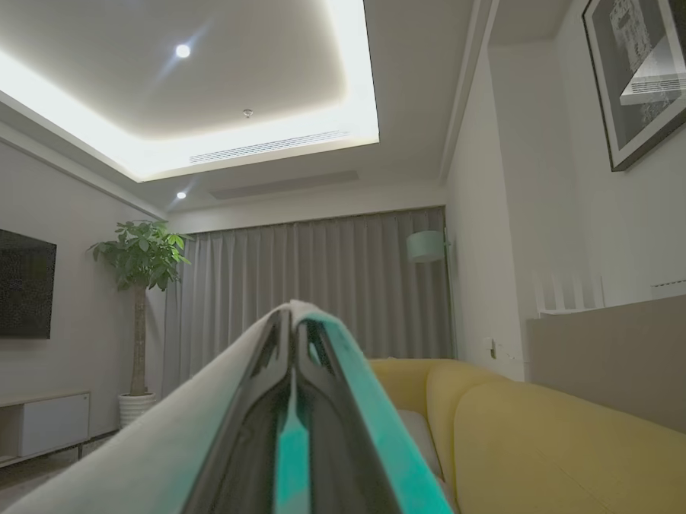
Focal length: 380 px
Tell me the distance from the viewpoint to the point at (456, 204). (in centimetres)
Roughly 318.0cm
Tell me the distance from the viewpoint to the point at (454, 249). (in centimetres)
Roughly 333.3cm
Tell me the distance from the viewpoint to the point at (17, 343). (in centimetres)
Roughly 227.4cm
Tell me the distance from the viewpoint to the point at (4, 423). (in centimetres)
Roughly 190.5cm
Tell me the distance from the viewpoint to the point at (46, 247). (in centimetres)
Roughly 254.2cm
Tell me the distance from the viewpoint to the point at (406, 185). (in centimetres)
Roughly 397.0cm
